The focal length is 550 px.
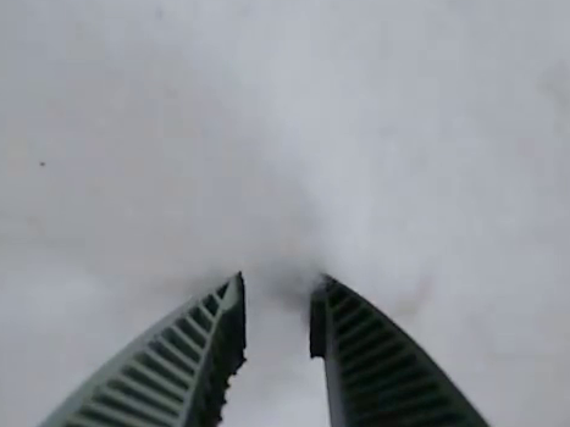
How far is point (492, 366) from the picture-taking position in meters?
0.132

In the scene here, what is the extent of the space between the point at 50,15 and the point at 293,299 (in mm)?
79

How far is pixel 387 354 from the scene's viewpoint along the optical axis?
100mm

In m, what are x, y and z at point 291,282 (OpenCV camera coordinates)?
(0.001, 0.016, 0.127)

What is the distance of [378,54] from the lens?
111 mm

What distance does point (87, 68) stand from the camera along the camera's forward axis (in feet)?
0.369

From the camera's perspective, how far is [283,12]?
0.109 meters

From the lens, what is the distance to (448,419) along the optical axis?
3.38 inches

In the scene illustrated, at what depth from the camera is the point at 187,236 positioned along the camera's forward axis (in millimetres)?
124

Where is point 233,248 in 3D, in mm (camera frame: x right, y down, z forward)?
(-12, 8, 124)

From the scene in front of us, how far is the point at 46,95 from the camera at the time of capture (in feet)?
0.376

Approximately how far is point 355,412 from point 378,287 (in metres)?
0.042

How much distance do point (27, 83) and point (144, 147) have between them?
27 mm

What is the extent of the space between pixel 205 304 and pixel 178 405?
26 millimetres

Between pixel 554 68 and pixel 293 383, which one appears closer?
pixel 554 68

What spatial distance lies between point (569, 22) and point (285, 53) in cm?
5.6

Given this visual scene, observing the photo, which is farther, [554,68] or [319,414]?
[319,414]

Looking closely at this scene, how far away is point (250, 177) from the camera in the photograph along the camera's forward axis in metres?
0.119

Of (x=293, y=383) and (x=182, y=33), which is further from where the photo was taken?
(x=293, y=383)

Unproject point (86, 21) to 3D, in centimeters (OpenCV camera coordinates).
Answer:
(-4.0, -3.9, 11.0)
